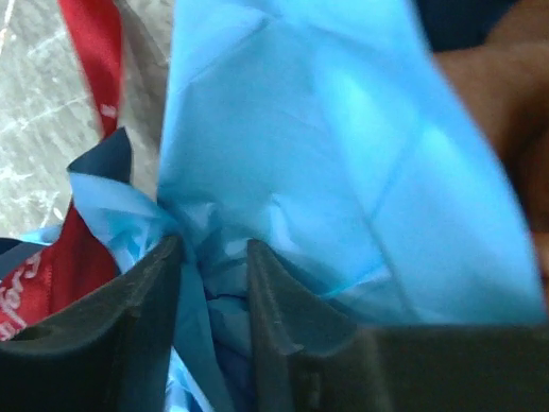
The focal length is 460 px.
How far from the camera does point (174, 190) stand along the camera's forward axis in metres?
0.130

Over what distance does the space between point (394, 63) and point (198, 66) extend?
43mm

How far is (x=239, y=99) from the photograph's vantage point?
101mm

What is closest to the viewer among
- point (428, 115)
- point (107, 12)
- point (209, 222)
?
point (428, 115)

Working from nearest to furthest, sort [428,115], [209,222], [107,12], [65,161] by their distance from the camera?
[428,115], [209,222], [107,12], [65,161]

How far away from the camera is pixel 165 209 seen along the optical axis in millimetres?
137

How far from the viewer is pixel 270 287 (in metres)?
0.100

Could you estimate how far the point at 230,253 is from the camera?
0.140 meters

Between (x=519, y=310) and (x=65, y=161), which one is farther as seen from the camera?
(x=65, y=161)

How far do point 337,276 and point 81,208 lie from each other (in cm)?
7.7

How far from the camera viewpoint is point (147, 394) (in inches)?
3.58

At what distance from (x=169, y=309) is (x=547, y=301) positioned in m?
0.083

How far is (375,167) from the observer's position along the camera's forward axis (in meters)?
0.081

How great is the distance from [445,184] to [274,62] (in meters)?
0.040

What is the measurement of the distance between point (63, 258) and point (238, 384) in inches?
2.68

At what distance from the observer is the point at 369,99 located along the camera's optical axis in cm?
7.7

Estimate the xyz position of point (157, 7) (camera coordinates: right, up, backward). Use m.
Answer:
(-0.040, 0.068, -0.153)

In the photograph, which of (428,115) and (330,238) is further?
(330,238)

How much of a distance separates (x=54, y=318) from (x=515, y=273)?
7.7 cm

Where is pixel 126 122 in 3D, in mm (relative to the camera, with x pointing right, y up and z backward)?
(-61, 35, -185)

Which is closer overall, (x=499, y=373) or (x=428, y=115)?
(x=499, y=373)

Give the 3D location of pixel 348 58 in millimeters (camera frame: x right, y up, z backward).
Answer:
(12, 25, -78)

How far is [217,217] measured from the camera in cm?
13.4
